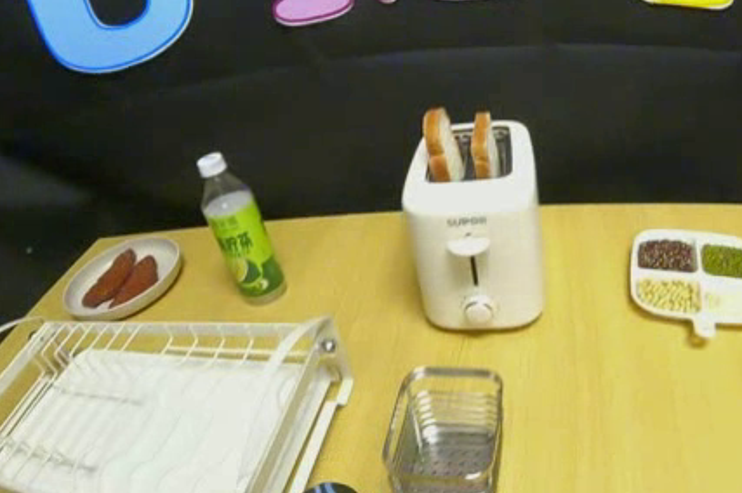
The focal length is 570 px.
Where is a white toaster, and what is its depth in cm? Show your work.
Pixel: (478, 242)
Edges: (409, 231), (537, 222)
Size in the image = √((537 − 409)² + (231 − 222)²) = 128 px
Real size ≈ 11.3 cm
Distance from the camera = focal length × real size / size in the image = 570 × 11.3 / 128 = 50.3 cm
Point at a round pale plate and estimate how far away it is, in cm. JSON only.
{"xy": [153, 245], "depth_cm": 88.2}
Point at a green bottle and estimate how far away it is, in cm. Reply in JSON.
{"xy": [230, 207], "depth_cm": 60.8}
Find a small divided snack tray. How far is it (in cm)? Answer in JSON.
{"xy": [694, 268], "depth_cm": 50.7}
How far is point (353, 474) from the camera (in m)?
0.45
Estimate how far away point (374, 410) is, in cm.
50.3
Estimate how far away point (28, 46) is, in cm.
76.7
